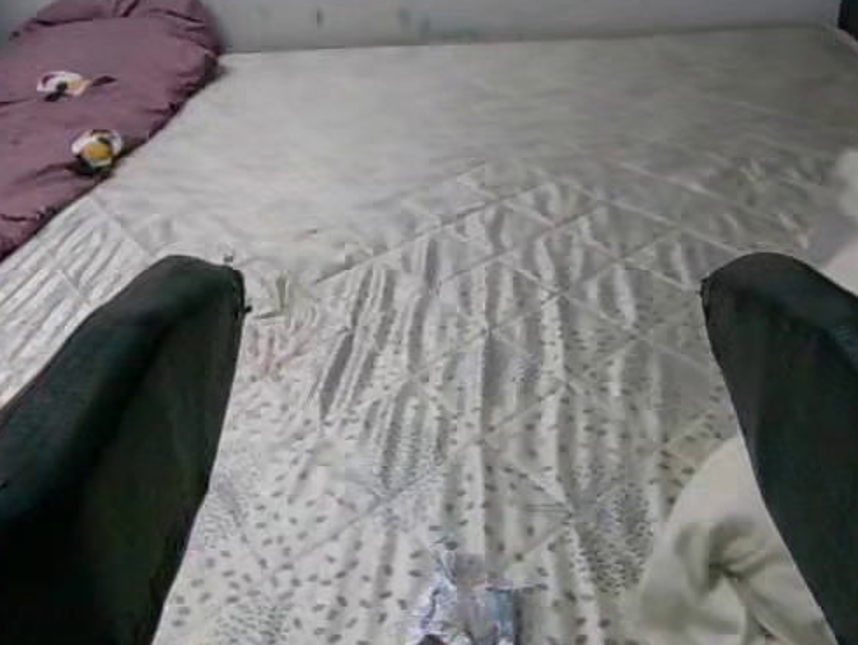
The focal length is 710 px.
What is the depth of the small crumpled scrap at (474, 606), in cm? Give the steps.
Real size ≈ 6.6 cm
Opposite edges: (414, 606), (519, 606)
Size in pixels = 519 − 414 = 105 px
Depth = focal length × real size / size in pixels = 710 × 6.6 / 105 = 44.6 cm
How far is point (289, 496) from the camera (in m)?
0.55
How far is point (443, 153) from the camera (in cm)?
101.3
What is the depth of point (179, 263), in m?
0.09
